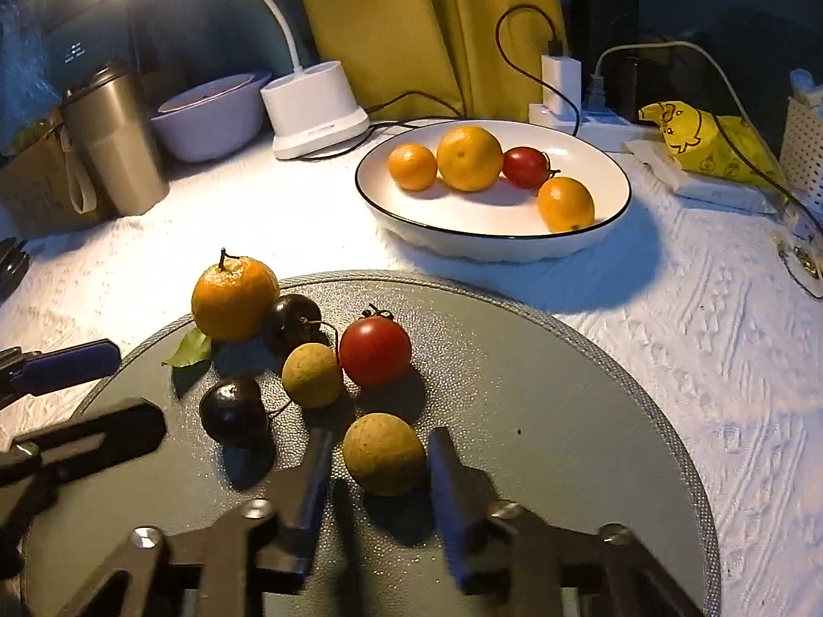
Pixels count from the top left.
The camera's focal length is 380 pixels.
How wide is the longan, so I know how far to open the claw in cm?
2.4 cm
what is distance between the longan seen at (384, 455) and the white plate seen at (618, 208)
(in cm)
17.8 cm
